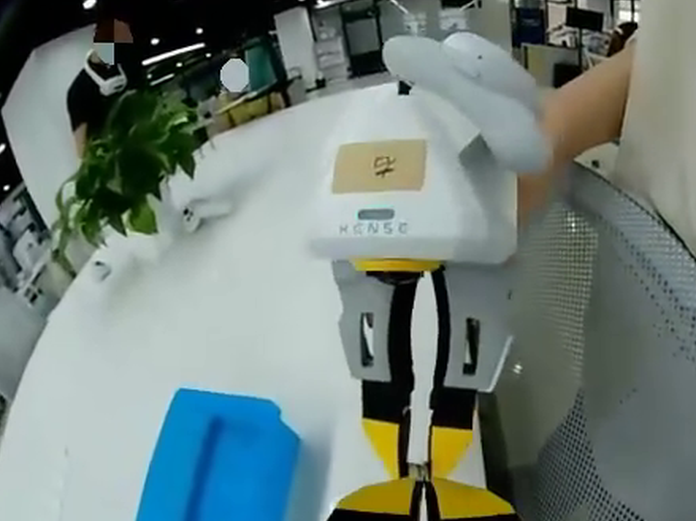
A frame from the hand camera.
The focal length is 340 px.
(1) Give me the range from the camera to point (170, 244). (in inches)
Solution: 25.8 inches
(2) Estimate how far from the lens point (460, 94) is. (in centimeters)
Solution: 7.3 centimeters
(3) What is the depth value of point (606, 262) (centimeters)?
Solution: 16.0 centimeters
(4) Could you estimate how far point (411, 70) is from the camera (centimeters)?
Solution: 7.9 centimeters
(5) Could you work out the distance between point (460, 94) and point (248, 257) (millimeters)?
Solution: 458 millimeters
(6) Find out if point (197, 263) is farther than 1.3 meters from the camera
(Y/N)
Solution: N
